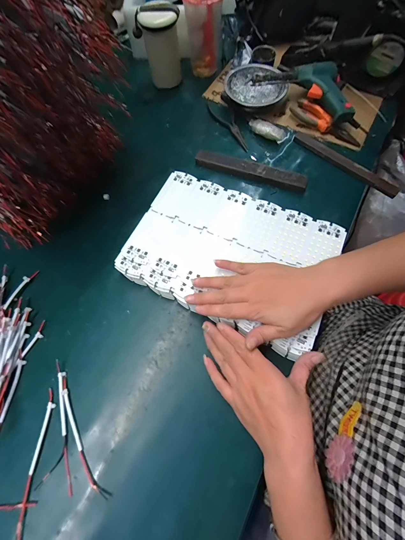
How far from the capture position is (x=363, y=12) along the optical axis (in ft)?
1.564

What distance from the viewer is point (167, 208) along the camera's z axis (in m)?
0.410

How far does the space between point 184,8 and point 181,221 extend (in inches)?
16.74

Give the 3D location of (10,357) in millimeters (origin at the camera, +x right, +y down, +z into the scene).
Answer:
(-259, 118, 340)

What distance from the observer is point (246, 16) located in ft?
1.876

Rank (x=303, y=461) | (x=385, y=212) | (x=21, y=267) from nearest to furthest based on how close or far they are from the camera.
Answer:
(x=303, y=461) < (x=21, y=267) < (x=385, y=212)

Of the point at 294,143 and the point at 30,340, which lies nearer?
the point at 30,340

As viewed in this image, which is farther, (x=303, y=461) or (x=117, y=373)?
(x=117, y=373)

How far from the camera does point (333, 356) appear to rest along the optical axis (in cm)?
38.2

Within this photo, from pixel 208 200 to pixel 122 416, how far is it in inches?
13.27

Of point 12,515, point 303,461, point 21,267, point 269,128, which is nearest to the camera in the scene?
point 303,461

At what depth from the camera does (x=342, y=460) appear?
231 millimetres

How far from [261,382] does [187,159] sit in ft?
1.359

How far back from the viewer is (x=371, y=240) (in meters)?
0.633

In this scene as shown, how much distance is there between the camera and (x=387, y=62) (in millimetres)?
495

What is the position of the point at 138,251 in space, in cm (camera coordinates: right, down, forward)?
(-9.7, -2.8, 38.2)

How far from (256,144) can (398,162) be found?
17.44 inches

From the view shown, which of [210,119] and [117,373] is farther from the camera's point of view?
[210,119]

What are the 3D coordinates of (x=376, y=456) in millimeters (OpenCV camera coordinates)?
(141, 151, 205)

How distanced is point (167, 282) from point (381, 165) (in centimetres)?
73.0

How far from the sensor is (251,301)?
31.9 centimetres

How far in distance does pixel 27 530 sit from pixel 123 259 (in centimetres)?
33.0

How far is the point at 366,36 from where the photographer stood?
1.534 ft
